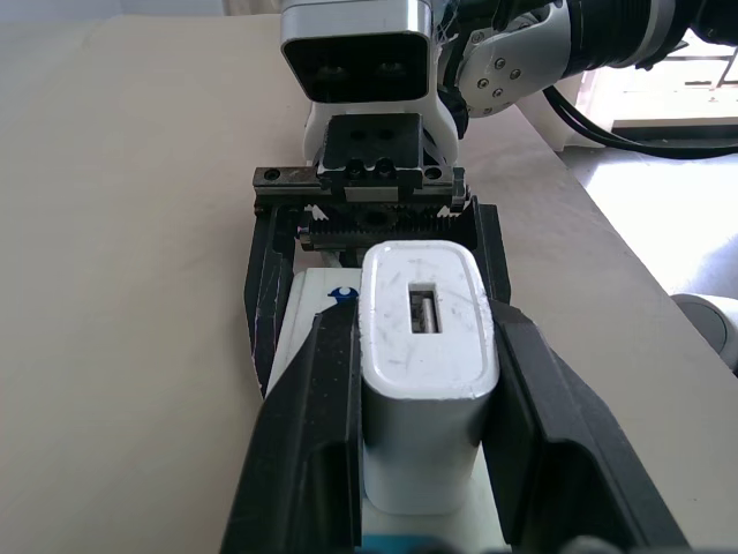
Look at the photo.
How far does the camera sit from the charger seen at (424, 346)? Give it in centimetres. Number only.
7.4
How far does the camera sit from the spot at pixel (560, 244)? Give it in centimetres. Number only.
23.2
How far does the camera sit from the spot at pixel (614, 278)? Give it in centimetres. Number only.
21.2
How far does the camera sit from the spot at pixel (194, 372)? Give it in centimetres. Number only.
16.6
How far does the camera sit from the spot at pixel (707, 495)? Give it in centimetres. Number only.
13.8
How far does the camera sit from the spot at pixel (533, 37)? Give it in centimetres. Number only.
22.6
